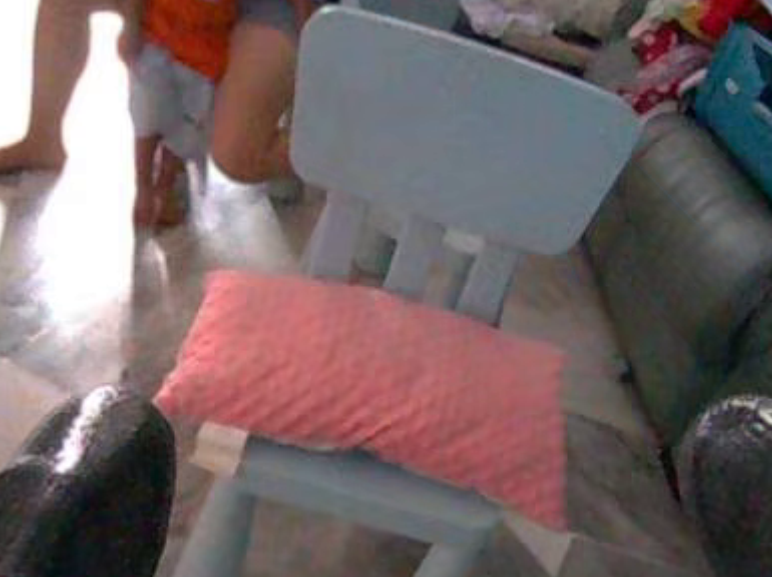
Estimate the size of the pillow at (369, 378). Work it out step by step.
Physical span ≈ 38.6 cm
Endpoints: (193, 326), (562, 436)
Apparent span = √((562 - 193)² + (436 - 326)²) = 385 px
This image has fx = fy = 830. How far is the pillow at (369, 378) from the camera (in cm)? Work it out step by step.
Distance from the camera = focal length · physical span / apparent span = 830 · 38.6 / 385 = 83.2 cm
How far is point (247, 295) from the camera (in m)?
0.867
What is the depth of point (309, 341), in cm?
82.1
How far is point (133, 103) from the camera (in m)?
1.486
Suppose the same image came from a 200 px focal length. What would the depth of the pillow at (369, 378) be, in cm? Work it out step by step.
Distance from the camera = focal length · physical span / apparent span = 200 · 38.6 / 385 = 20.1 cm
